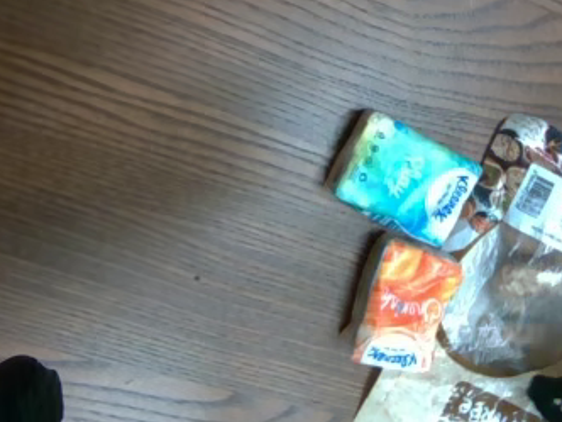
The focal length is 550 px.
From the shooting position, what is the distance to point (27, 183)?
0.306m

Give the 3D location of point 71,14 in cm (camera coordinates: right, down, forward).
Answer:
(-10.9, -10.3, 29.1)

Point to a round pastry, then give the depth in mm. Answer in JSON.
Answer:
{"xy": [542, 297], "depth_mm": 338}

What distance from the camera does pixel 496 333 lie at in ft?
1.097

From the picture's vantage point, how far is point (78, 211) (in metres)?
0.313

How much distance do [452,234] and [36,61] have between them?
0.816 ft

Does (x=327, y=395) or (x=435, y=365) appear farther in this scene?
(x=327, y=395)

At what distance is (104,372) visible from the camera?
13.17 inches

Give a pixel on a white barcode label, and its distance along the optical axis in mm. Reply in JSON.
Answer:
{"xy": [542, 199], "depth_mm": 324}

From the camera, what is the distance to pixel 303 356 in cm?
34.8

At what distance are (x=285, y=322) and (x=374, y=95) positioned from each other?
148 mm

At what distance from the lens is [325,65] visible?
1.021 feet

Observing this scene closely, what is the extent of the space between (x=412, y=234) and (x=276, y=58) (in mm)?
126

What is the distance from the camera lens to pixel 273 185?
0.322 m

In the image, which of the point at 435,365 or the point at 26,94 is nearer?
the point at 26,94

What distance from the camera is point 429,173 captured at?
300 mm

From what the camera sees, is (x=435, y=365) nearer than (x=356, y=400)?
Yes

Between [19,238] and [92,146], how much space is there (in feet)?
0.213

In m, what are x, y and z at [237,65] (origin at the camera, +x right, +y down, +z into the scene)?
(-0.023, -0.081, 0.306)
